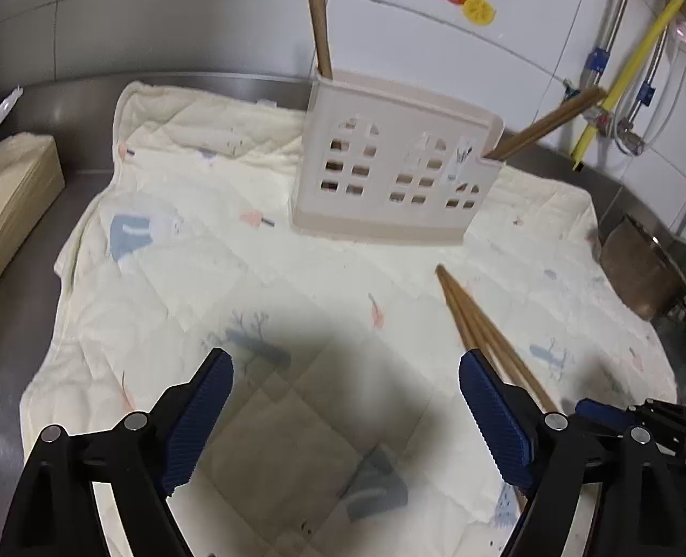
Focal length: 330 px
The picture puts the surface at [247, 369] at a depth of 19.7 cm.
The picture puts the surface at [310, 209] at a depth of 28.7 cm.
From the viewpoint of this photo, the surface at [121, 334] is 18.4 cm away.
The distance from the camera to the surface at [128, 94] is 24.2 cm.
